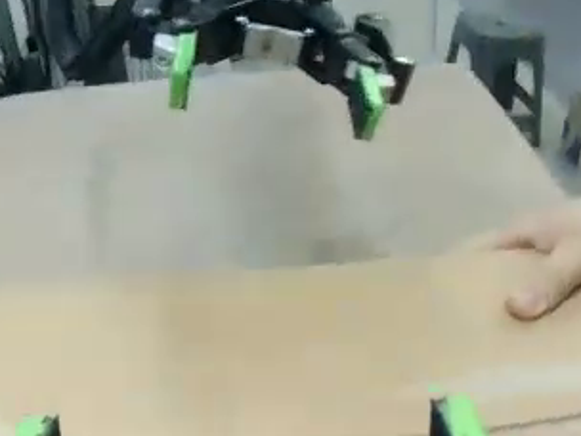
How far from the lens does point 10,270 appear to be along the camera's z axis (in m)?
0.524

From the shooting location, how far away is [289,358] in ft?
1.046

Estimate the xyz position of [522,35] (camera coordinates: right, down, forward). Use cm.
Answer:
(74.7, -57.5, 206.8)

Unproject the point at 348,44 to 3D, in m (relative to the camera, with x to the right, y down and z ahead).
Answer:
(0.032, -0.091, 0.358)

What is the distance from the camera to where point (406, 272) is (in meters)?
0.371

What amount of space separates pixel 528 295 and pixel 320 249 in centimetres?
23.0

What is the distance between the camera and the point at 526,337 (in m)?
0.331

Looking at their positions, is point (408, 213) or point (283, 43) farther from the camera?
point (408, 213)

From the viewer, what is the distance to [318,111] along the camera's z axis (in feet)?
2.412

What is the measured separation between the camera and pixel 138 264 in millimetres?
533

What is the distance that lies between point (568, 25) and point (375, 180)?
2.903m

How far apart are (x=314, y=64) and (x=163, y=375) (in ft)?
0.630

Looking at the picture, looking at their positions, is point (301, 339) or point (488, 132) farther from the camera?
point (488, 132)

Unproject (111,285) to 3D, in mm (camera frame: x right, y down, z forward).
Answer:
(-95, 36, 360)

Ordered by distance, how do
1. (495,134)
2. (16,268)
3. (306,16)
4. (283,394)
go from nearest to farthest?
(283,394) → (306,16) → (16,268) → (495,134)

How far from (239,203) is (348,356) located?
29.8cm

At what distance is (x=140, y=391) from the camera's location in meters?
0.301

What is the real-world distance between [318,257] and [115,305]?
8.78 inches

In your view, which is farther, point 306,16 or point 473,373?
point 306,16

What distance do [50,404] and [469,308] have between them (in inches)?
8.30

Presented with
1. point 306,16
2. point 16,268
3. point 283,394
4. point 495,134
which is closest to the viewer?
point 283,394

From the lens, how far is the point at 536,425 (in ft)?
0.944

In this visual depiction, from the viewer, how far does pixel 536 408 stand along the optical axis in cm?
29.3
